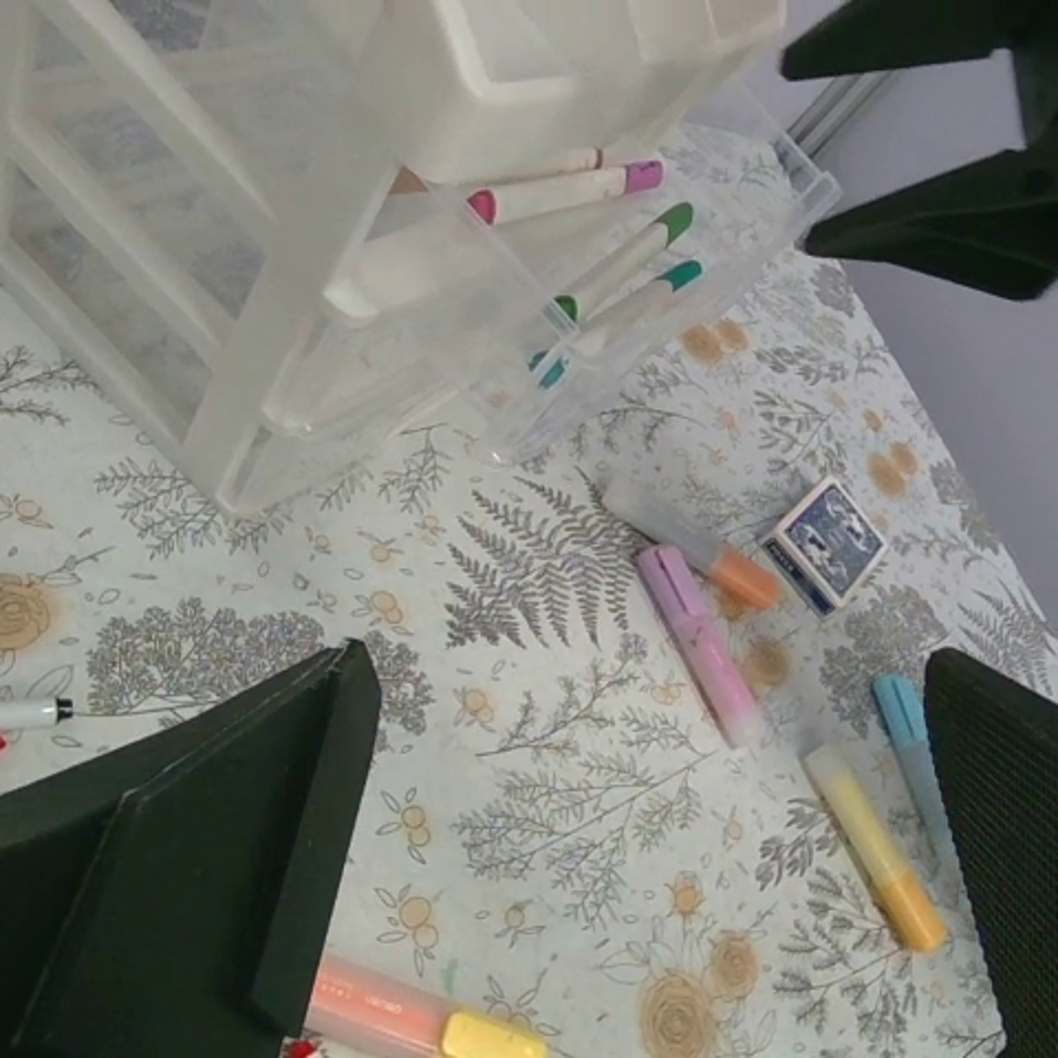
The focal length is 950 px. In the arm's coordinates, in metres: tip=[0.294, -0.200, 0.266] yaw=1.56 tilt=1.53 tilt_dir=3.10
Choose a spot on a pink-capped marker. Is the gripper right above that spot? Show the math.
Pink-capped marker: at (668, 578)
Spot straight below the gripper: (217, 967)
Gap right in the image ≈ 0.174 m
Gap up in the image ≈ 0.217 m
Image right, in the arm's axes = (cos(yaw), sin(yaw)) = (cos(1.56), sin(1.56)) = (0.011, 1.000)
Image up, in the arm's axes = (-sin(yaw), cos(yaw)) = (-1.000, 0.011)
Move = gap right × image right + gap up × image up = 0.174 × (0.011, 1.000) + 0.217 × (-1.000, 0.011) = (-0.215, 0.176) m
Target = tip + move = (0.294, -0.200) + (-0.215, 0.176) = (0.079, -0.024) m
Distance to move = √((-0.215)² + 0.176²) = 0.278 m
Lined up (within 0.02 m)? 0.278 ≥ 0.02, so no
